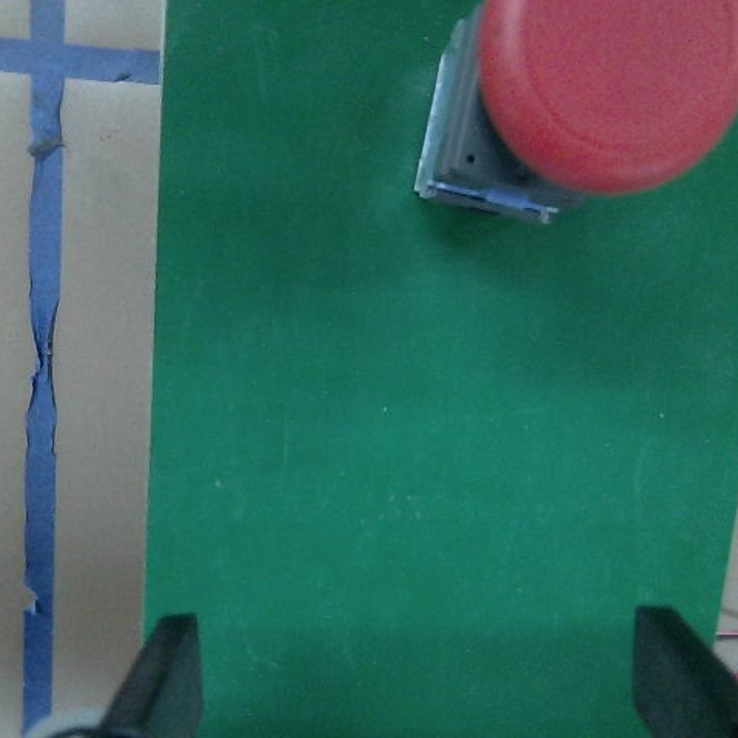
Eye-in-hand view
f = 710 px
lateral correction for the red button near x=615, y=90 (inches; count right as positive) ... 1.2
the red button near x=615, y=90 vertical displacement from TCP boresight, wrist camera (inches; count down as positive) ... -4.3
